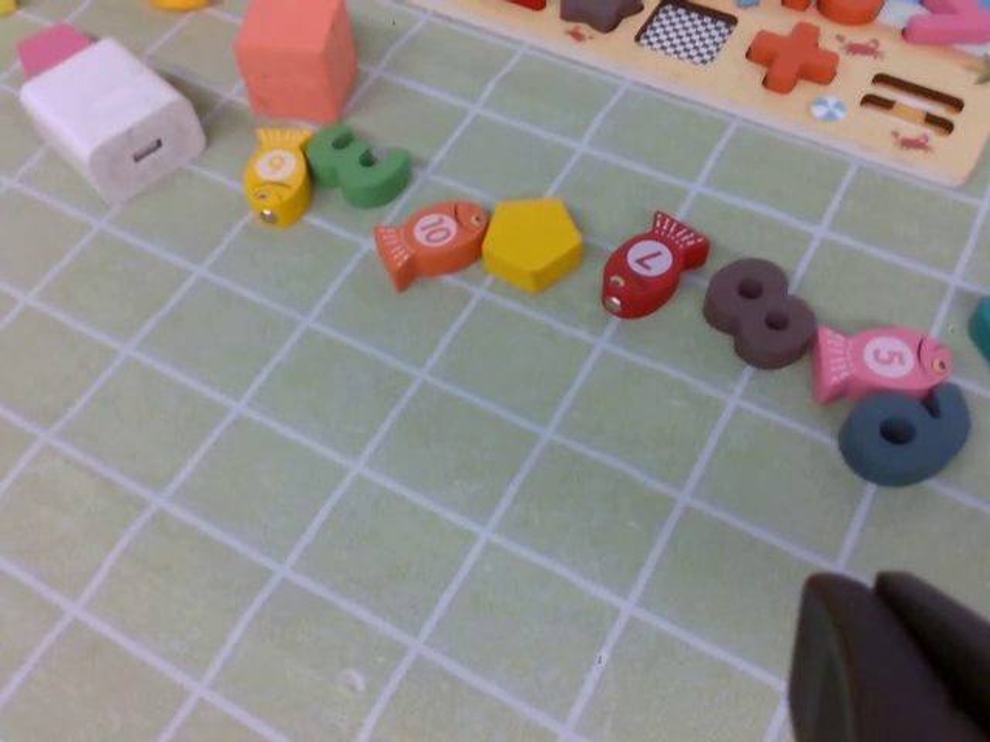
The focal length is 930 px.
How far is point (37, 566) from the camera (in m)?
0.289
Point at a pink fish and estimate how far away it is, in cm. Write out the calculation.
Pixel: (891, 359)
Edge pixels: (814, 365), (952, 365)
Size in the image = 952 − 814 = 138 px
Physical size ≈ 4.2 cm
Distance from the camera = focal length × physical size / size in the image = 930 × 4.2 / 138 = 28.3 cm
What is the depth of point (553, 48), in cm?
40.1
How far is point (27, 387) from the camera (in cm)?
32.2
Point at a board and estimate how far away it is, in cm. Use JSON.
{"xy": [902, 107], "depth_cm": 37.3}
